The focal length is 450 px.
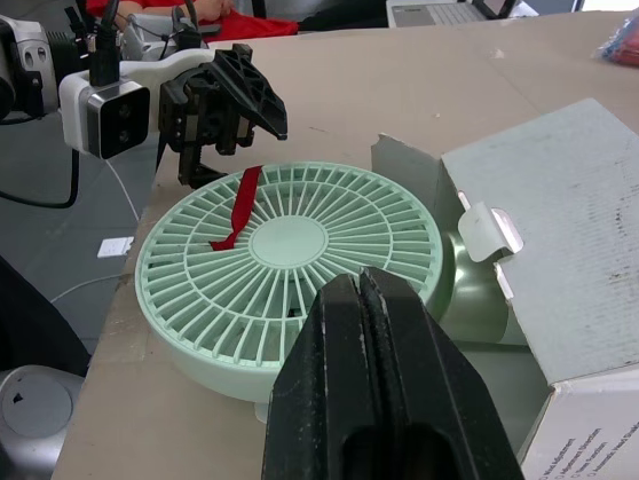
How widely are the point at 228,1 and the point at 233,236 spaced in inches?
42.73

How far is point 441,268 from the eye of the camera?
7.55 inches

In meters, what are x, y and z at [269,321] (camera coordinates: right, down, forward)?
(-0.019, 0.032, 0.176)

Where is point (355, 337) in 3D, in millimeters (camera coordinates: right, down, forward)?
(5, 15, 68)

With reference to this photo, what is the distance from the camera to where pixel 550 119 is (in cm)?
23.4

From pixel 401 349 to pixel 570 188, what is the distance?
0.578 feet

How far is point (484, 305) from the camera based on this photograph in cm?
20.6

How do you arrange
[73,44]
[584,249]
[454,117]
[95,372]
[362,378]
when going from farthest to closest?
1. [454,117]
2. [73,44]
3. [95,372]
4. [584,249]
5. [362,378]

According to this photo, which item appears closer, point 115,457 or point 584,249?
point 584,249

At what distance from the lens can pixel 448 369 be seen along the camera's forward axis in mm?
64

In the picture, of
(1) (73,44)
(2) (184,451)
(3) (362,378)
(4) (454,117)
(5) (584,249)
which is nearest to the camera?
(3) (362,378)

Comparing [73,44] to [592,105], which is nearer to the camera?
[592,105]

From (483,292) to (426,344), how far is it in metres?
0.15

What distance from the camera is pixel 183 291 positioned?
193 millimetres

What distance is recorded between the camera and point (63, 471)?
208 mm

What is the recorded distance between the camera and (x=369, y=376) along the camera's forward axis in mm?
62

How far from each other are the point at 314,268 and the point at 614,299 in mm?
115

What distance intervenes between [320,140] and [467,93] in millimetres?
191

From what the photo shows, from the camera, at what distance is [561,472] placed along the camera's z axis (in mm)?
179

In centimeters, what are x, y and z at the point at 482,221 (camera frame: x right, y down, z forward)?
(7.3, -0.8, 20.1)

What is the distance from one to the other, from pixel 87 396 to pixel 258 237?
0.13 meters

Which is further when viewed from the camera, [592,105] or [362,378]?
[592,105]

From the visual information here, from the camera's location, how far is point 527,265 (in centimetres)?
18.2
